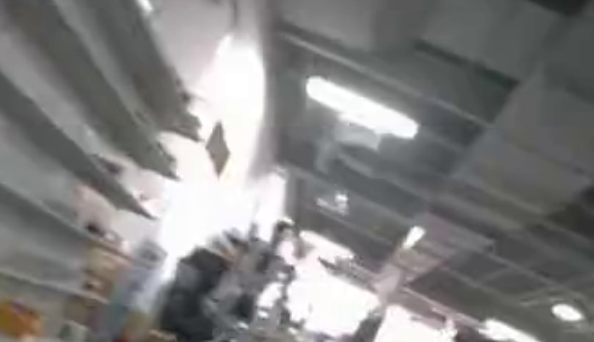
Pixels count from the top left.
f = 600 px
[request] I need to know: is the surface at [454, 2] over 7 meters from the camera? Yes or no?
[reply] no
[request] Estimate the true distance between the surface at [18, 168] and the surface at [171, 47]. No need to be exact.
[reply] 1.5 meters
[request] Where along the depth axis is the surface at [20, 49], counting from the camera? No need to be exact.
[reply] 2.4 meters
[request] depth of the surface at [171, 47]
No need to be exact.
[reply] 4.0 meters
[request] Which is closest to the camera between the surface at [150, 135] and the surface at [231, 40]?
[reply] the surface at [150, 135]
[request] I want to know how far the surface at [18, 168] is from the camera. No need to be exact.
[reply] 2.8 meters
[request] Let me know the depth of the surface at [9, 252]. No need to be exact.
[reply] 3.1 meters
